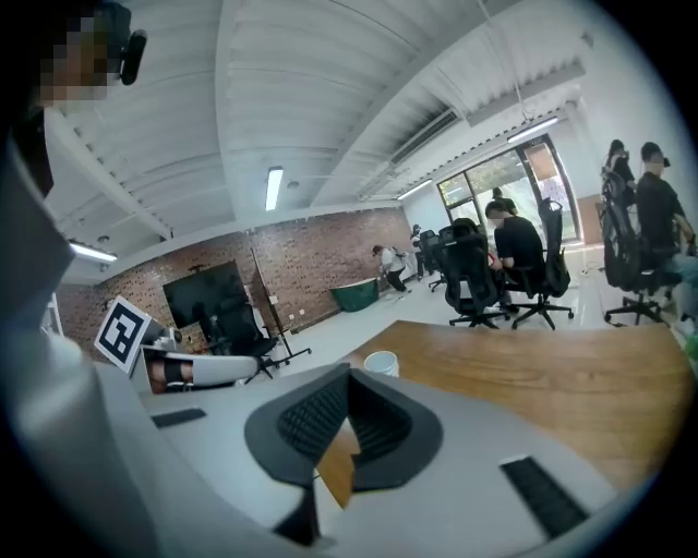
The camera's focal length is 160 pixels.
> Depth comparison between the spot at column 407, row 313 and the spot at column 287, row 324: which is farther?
the spot at column 287, row 324
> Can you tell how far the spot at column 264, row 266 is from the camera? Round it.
about 330 cm
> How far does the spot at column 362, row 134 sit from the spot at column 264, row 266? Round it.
about 302 cm
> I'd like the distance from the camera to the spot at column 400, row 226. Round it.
about 533 cm
